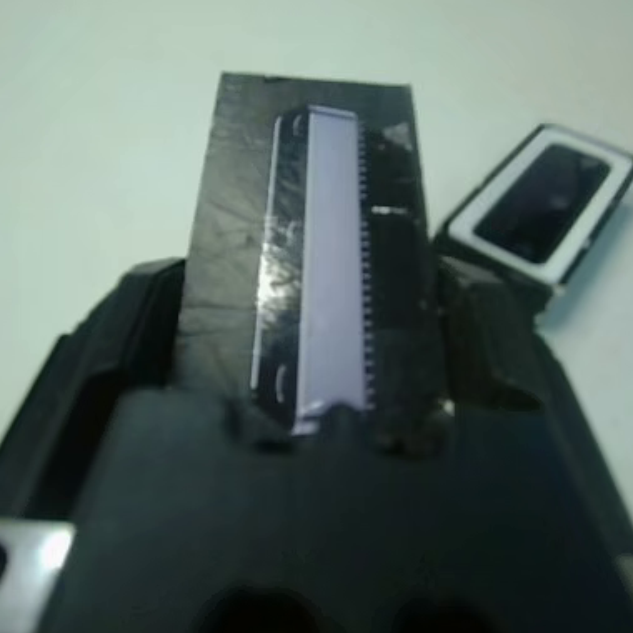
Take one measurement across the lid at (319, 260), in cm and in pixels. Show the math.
Physical size: about 4.9 cm
Edges: (190, 250), (434, 269)
Size in the image = sqrt((434 - 190)^2 + (269 - 250)^2) = 245 px
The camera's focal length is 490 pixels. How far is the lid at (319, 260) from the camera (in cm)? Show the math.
Depth = focal length * physical size / size in the image = 490 * 4.9 / 245 = 9.8 cm
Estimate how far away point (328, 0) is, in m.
0.38
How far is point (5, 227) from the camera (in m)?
0.20
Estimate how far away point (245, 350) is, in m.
0.09
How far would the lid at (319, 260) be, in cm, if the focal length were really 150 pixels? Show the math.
Depth = focal length * physical size / size in the image = 150 * 4.9 / 245 = 3.0 cm
